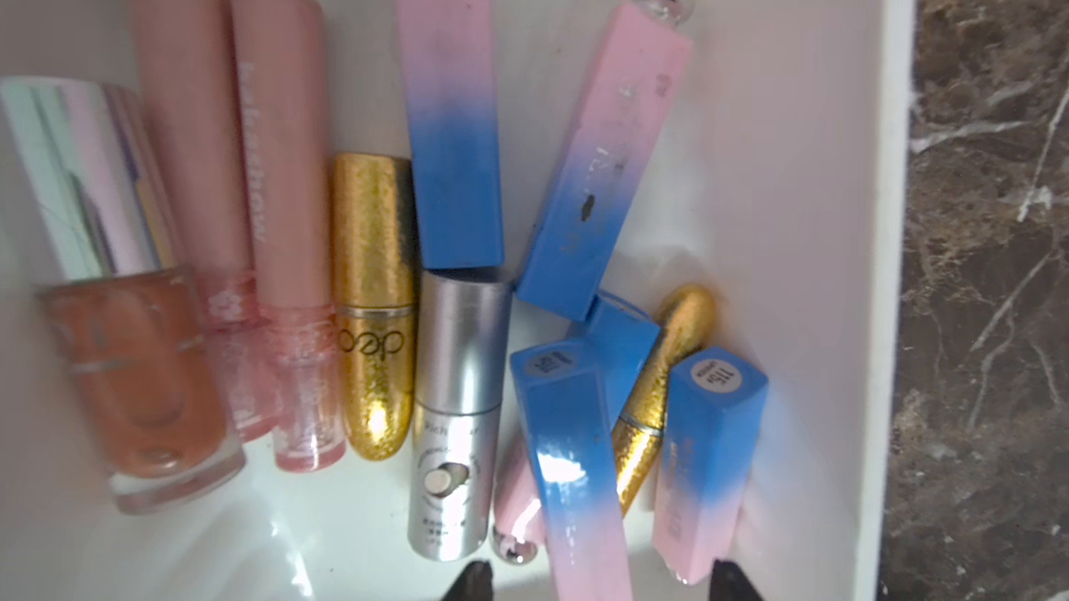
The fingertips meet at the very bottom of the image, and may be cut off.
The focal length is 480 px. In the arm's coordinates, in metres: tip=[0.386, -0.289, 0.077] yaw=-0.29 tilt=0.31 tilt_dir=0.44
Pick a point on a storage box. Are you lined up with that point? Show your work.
Storage box: pixel (886, 189)
Spot straight below the gripper: (581, 515)
Gap right in the image ≈ 0.048 m
Gap up in the image ≈ 0.072 m
Image right, in the arm's axes = (cos(yaw), sin(yaw)) = (cos(-0.29), sin(-0.29)) = (0.958, -0.286)
Image up, in the arm's axes = (-sin(yaw), cos(yaw)) = (0.286, 0.958)
Move = gap right × image right + gap up × image up = 0.048 × (0.958, -0.286) + 0.072 × (0.286, 0.958) = (0.067, 0.055) m
Goal = tip + move = (0.386, -0.289) + (0.067, 0.055) = (0.453, -0.234) m
Distance to move = √(0.067² + 0.055²) = 0.087 m
Lined up (within 0.02 m)? 0.087 ≥ 0.02, so no
